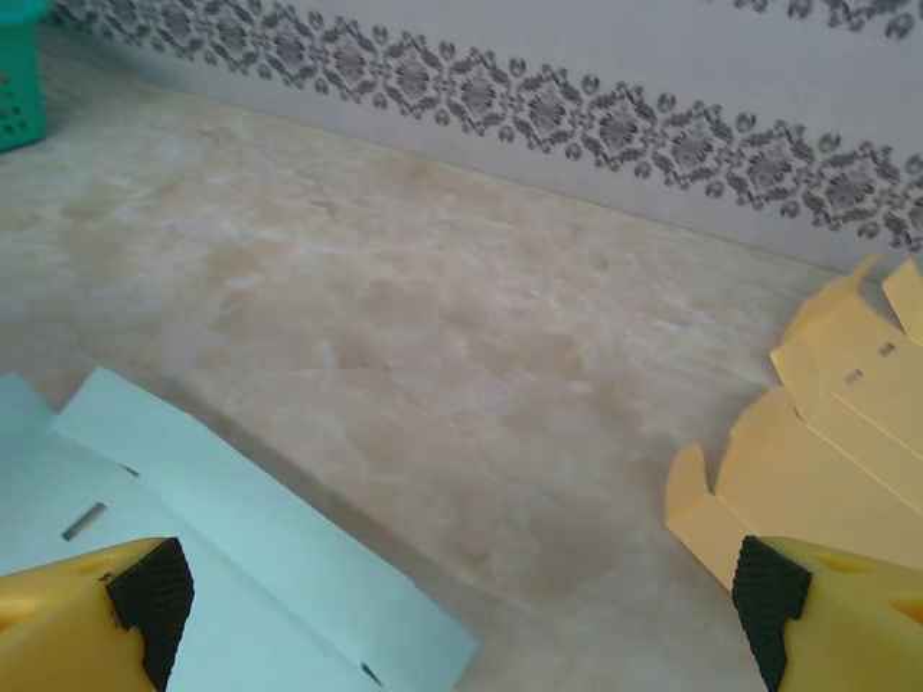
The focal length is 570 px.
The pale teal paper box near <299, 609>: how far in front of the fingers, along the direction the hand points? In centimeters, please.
Approximately 10.5 cm.
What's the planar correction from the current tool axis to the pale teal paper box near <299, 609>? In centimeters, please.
You'd move 7.2 cm left and 13.7 cm down.
